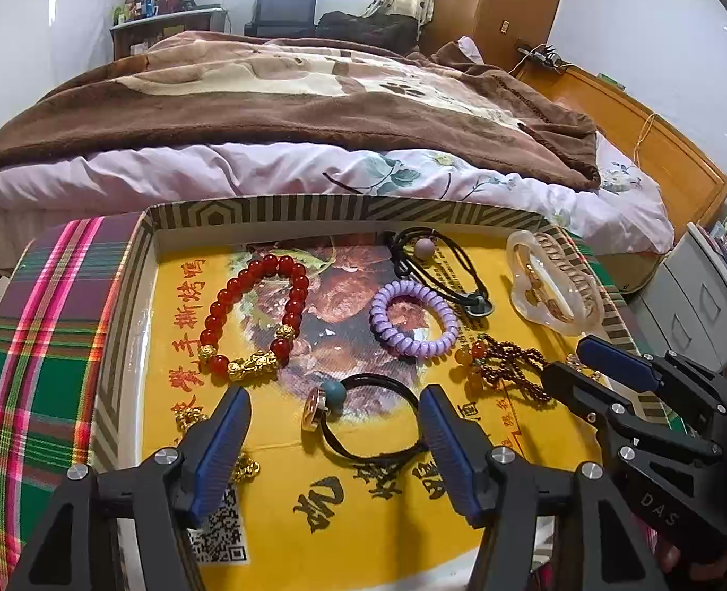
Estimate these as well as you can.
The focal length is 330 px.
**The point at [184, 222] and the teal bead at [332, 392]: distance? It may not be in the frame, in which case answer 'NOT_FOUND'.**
Approx. 5.6 inches

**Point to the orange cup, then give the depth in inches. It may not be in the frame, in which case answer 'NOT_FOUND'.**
NOT_FOUND

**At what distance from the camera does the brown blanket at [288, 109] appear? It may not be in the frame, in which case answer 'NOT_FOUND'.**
Approx. 19.9 inches

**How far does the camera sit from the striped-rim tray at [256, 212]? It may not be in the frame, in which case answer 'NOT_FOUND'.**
Approx. 7.8 inches

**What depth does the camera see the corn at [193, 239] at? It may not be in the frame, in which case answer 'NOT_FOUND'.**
NOT_FOUND

